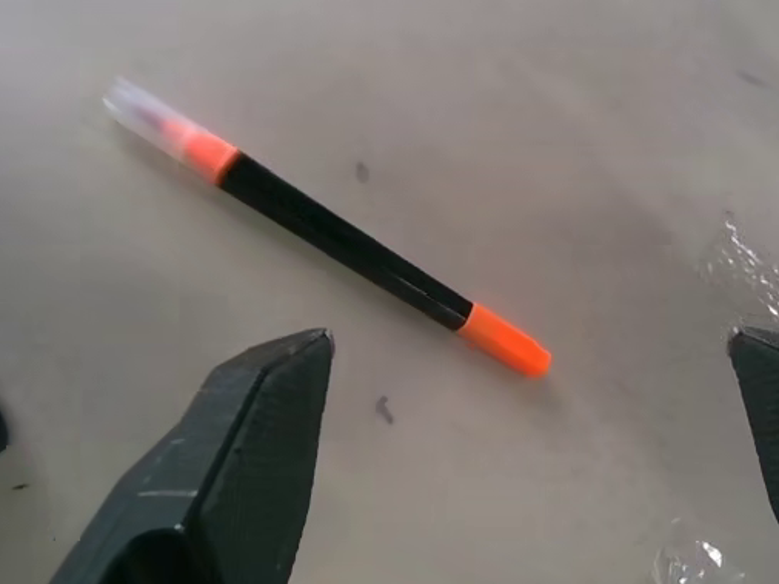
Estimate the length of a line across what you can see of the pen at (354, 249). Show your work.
Real size ≈ 14.0 cm
Opposite edges: (109, 93), (546, 372)
Apparent size = √((546 - 109)² + (372 - 93)²) = 518 px
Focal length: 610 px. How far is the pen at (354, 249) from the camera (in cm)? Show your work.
Depth = focal length · real size / apparent size = 610 · 14.0 / 518 = 16.5 cm
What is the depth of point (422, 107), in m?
0.197
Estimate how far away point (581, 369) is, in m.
0.198
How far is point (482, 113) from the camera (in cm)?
20.9
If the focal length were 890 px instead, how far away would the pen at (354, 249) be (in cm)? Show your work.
Depth = focal length · real size / apparent size = 890 · 14.0 / 518 = 24.1 cm
